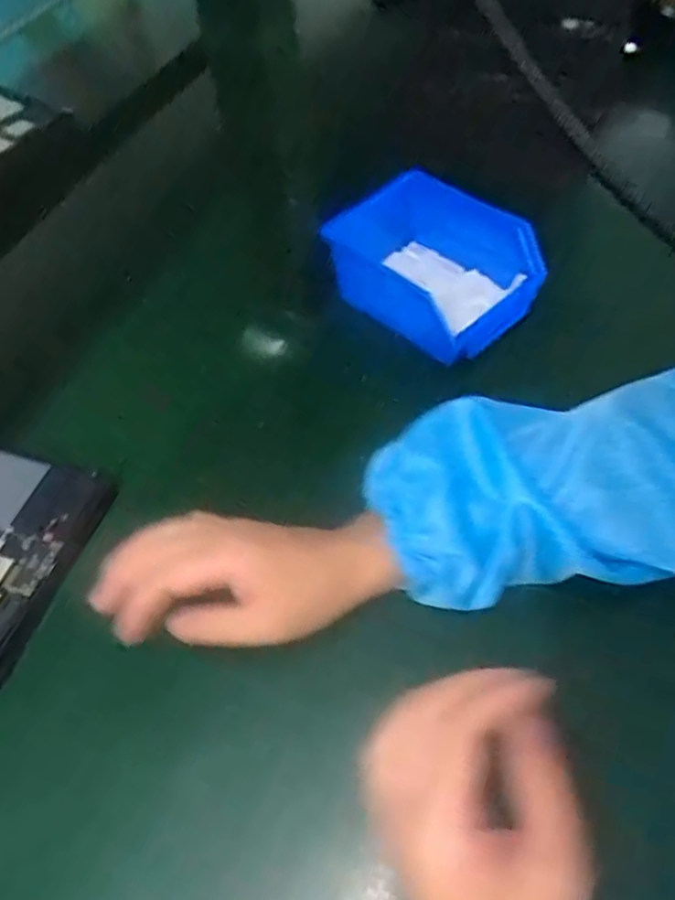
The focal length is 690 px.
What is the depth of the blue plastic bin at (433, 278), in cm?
53.0
